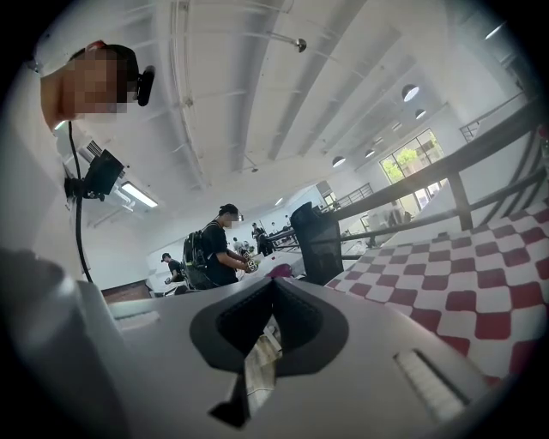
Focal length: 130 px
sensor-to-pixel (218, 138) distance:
2.91 metres
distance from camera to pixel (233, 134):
3.05 metres
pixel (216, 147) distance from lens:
3.12 metres
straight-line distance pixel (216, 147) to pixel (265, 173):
2.09 metres
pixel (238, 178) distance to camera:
4.58 metres
